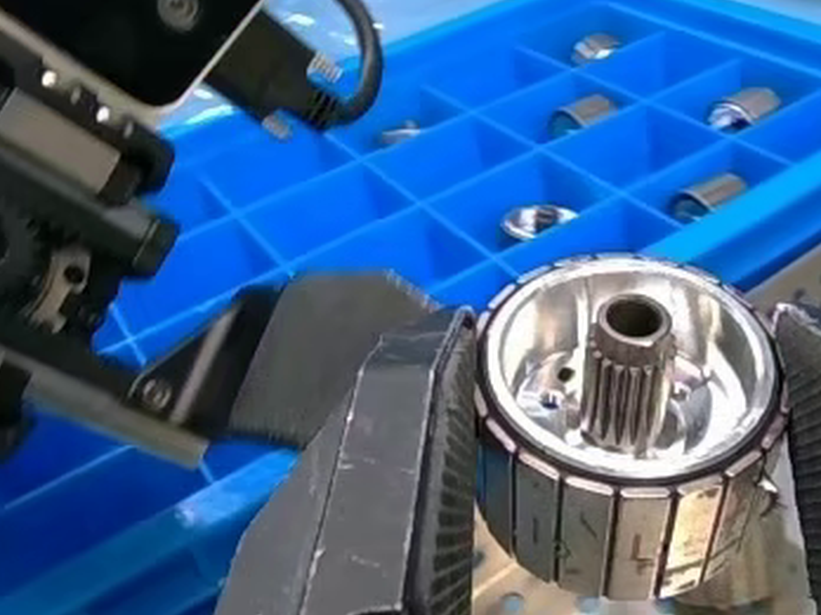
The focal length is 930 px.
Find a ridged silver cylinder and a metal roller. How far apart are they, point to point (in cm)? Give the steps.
Ridged silver cylinder: pixel (631, 345), depth ≈ 8.9 cm
Metal roller: pixel (631, 392), depth ≈ 9.2 cm
Difference in the image plane ≈ 0.5 cm
Depth difference = 9.2 - 8.9 = 0.3 cm
Straight-line distance = √(difference in the image plane² + depth difference²) = √(0.5² + 0.3²) = 0.6 cm
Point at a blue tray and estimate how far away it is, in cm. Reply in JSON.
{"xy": [17, 604], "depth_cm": 19.9}
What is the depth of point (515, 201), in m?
0.370
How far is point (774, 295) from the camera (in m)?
0.294
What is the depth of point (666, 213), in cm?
34.9
